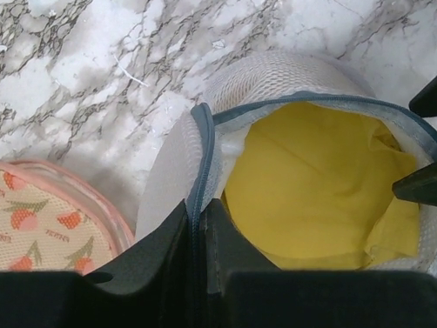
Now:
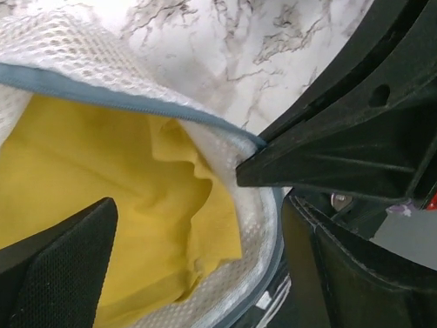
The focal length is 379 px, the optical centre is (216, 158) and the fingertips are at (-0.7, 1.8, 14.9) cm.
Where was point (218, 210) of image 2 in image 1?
[403, 210]
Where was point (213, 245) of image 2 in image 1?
[392, 238]
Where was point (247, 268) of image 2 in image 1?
[428, 259]
